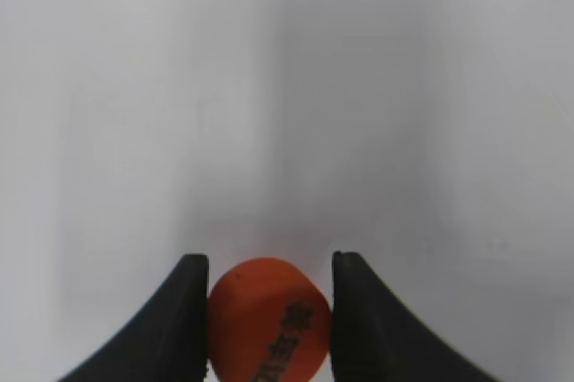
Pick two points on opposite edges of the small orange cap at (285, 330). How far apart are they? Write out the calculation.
True span: about 2.5 cm
Endpoints: (208, 330), (330, 330)
Span in pixels = 330 - 208 = 122 px
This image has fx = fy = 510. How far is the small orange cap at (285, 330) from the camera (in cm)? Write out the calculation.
Depth = focal length * true span / span in pixels = 510 * 2.5 / 122 = 10.5 cm
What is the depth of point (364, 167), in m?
0.125
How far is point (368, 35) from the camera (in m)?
0.126
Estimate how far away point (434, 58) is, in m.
0.125
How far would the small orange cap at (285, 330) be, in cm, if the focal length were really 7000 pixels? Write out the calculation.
Depth = focal length * true span / span in pixels = 7000 * 2.5 / 122 = 143.4 cm
